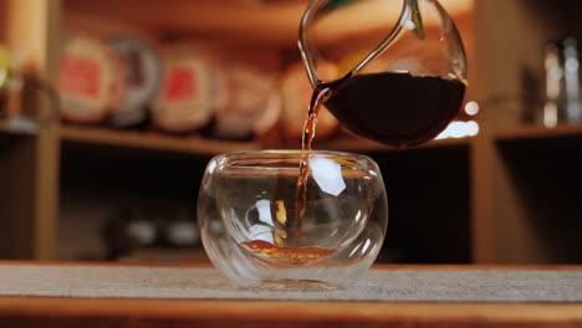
With the gripper opened to 100 mm, will the double-walled glass cup at column 287, row 223 fit between the fingers? (yes/no)
Answer: yes
Tell me the distance between the camera and the double-walled glass cup at column 287, row 223. Use mm. A rough figure will do. Number only.
Answer: 464
